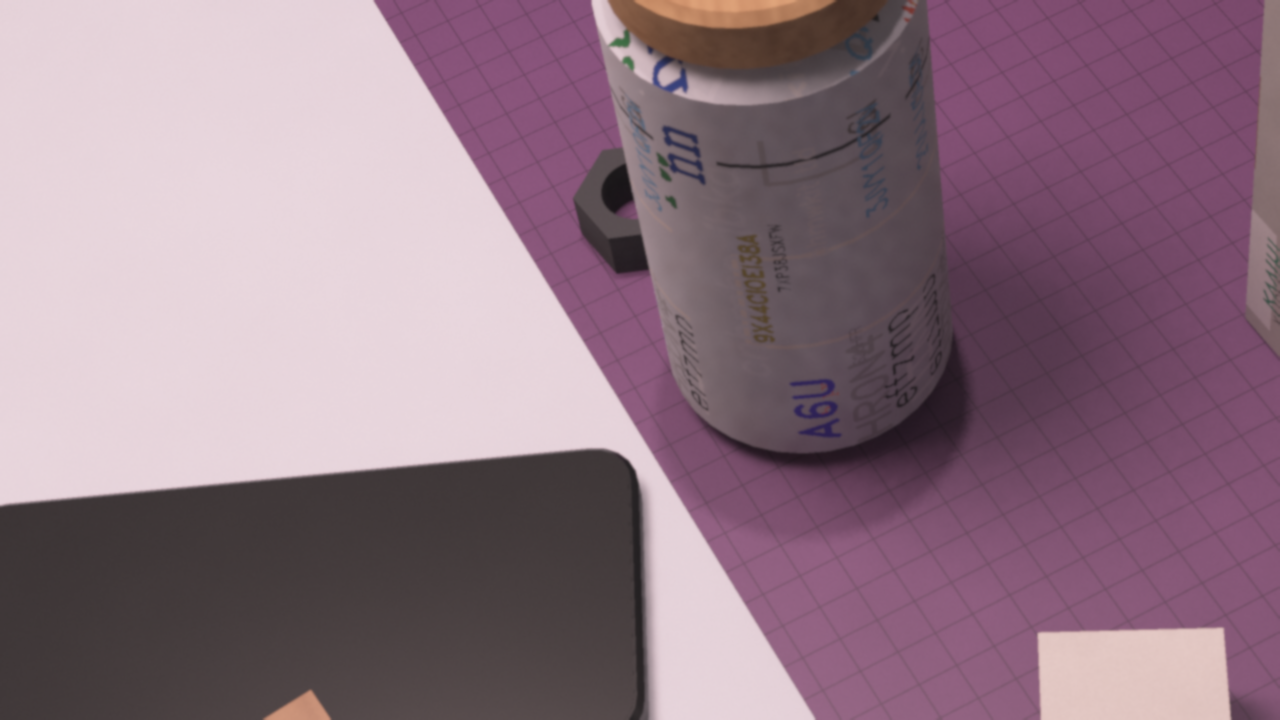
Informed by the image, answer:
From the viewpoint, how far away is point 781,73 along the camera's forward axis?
1.707ft

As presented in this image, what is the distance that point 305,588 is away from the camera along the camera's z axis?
610 mm

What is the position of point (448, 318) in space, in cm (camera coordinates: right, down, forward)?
(-4.3, -0.9, 65.6)

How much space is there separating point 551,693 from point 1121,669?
0.115 metres

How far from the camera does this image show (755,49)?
1.684 ft

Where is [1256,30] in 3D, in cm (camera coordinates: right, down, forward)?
(14.3, -7.6, 67.2)

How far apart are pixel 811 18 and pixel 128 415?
8.51 inches

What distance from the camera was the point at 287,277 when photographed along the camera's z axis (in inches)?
26.35

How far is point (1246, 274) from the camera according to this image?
0.633 meters

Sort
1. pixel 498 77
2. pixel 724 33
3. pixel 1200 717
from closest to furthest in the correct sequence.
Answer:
pixel 724 33, pixel 1200 717, pixel 498 77

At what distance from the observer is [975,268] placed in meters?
0.643

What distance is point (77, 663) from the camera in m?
0.607

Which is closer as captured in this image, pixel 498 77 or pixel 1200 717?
pixel 1200 717

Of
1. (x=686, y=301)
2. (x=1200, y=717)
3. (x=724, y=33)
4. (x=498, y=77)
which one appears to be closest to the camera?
(x=724, y=33)

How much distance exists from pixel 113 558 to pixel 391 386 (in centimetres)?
7.3

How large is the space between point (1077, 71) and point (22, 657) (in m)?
0.272

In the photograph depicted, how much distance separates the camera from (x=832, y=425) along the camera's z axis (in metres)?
0.606

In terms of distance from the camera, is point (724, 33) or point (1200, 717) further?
point (1200, 717)

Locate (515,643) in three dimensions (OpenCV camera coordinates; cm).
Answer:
(-2.6, 5.8, 59.5)

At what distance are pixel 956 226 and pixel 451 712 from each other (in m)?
0.162

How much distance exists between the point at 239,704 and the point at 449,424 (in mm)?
82

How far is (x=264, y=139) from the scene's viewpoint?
695 mm
